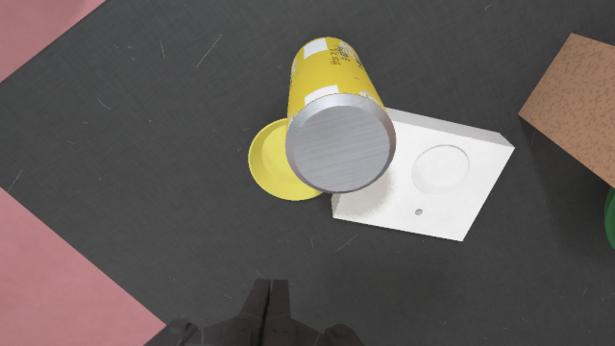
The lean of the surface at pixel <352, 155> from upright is 90°.
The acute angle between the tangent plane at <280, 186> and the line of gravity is 38°.
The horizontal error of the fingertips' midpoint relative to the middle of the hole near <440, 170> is 0.13 meters.
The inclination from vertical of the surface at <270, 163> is 89°.
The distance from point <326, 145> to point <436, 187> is 0.18 meters.
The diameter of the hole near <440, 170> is 0.05 meters.
